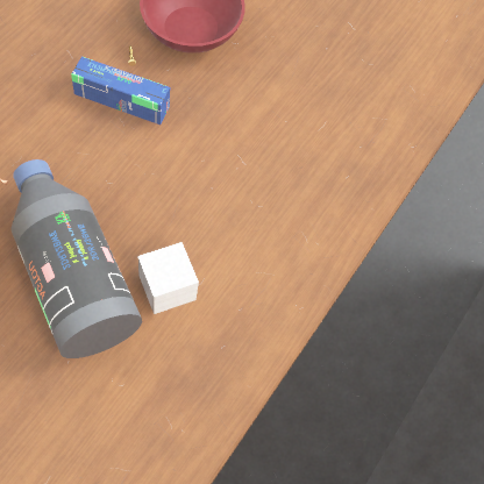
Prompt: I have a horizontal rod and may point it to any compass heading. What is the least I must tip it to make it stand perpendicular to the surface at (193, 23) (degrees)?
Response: About 90°.

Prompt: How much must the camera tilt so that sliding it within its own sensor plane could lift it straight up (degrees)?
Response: About 63°.

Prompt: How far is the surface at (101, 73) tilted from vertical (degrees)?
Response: About 90°.

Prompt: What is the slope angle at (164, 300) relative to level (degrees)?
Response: About 90°.

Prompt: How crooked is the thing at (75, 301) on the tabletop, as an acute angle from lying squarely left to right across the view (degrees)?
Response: About 64°.

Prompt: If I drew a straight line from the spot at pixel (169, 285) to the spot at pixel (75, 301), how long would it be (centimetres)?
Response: About 7.7 cm.

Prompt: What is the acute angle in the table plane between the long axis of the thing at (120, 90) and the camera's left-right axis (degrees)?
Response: About 20°.

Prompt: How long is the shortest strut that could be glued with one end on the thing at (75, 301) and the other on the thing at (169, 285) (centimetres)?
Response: About 1.5 cm.

